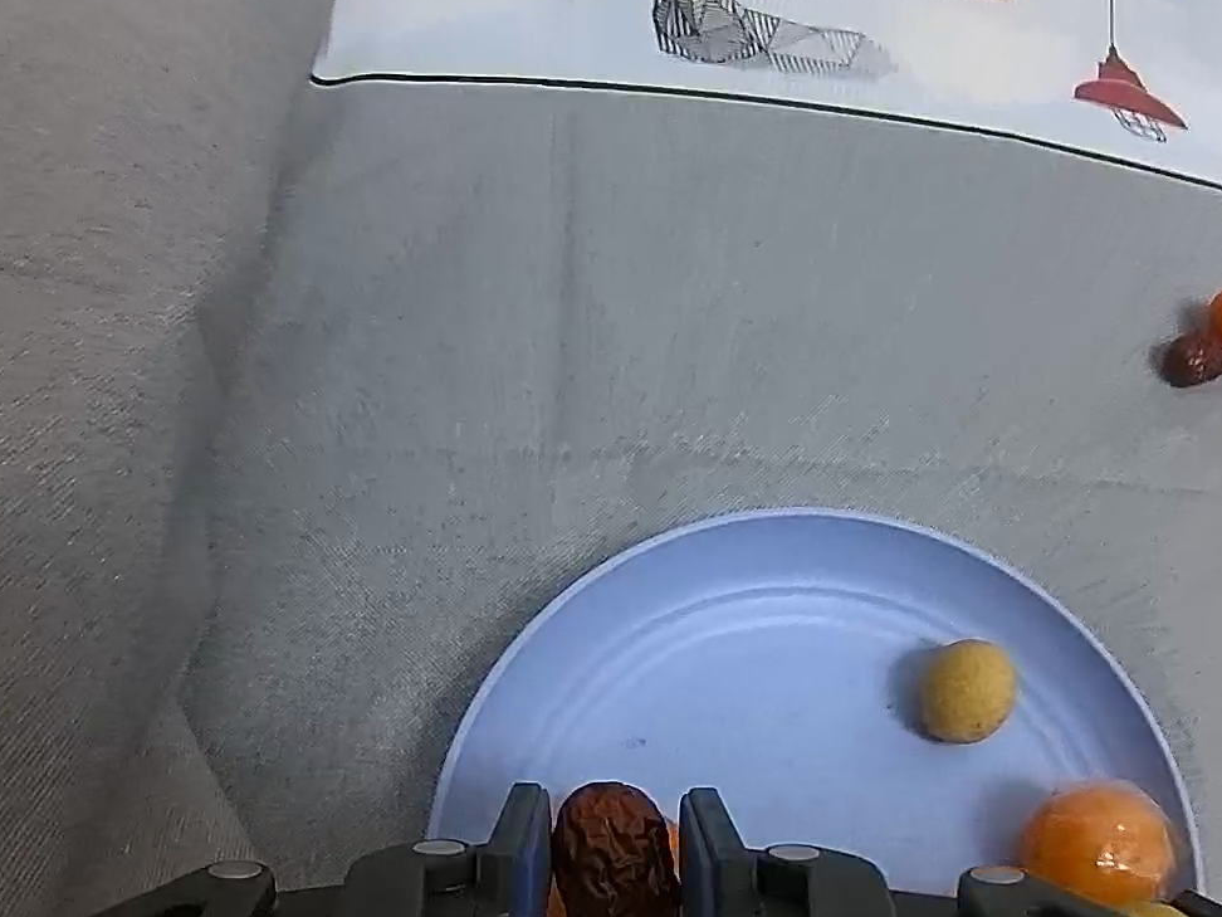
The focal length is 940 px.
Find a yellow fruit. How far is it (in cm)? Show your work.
Pixel: (972, 681)
Opposite edges: (968, 640), (968, 742)
Size in pixels = 742 - 640 = 102 px
Actual size ≈ 2.7 cm
Depth = focal length × actual size / size in pixels = 940 × 2.7 / 102 = 24.9 cm
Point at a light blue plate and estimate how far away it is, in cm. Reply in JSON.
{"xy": [748, 657], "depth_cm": 24.6}
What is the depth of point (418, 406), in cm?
28.7
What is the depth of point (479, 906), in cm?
10.0
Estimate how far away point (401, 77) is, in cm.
37.0
